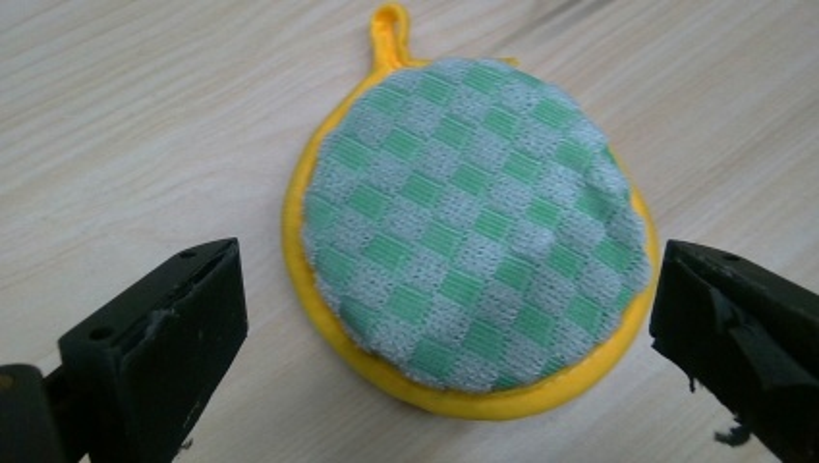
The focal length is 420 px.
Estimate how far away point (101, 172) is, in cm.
15.3
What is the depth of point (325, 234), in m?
0.126
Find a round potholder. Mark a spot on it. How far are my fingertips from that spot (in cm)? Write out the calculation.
Where the fingertips would meet: pixel (445, 259), depth ≈ 11.4 cm
Round potholder: pixel (470, 244), depth ≈ 12.5 cm
Ahead = object depth - fingertip depth = 12.5 - 11.4 = 1.1 cm
Right of the fingertips ≈ 0.8 cm
Down from the fingertips ≈ -0.4 cm
Straight-line distance = sqrt(ahead^2 + right^2 + down^2) = sqrt(1.1^2 + 0.8^2 + (-0.4)^2) = 1.4 cm
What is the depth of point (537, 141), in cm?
13.2
